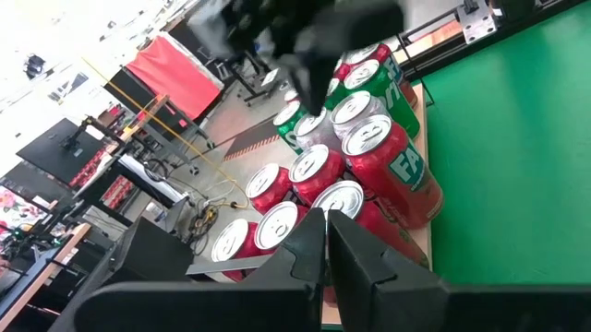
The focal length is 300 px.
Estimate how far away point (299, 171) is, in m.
0.332
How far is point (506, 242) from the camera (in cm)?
30.7
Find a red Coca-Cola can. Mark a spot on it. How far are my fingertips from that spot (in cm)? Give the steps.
Where the fingertips would meet: pixel (325, 220), depth ≈ 11.0 cm
Red Coca-Cola can: pixel (280, 220), depth ≈ 29.2 cm
Forward = object depth - fingertip depth = 29.2 - 11.0 = 18.2 cm
Right of the fingertips ≈ -2.7 cm
Down from the fingertips ≈ 3.2 cm
Total distance = √(forward² + right² + down²) = √(18.2² + (-2.7)² + 3.2²) = 18.7 cm
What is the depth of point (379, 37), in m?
0.195
